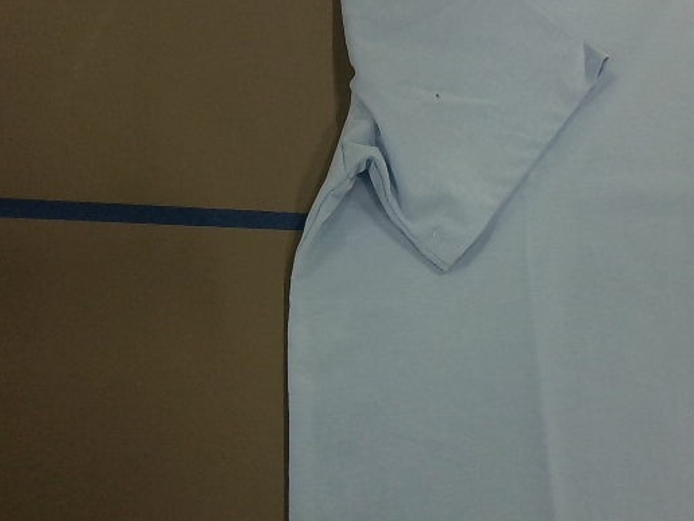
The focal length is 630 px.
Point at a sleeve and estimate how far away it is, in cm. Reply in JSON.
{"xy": [467, 81], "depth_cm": 38.5}
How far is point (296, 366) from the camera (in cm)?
32.1
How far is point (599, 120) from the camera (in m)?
0.398
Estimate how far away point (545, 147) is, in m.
0.385
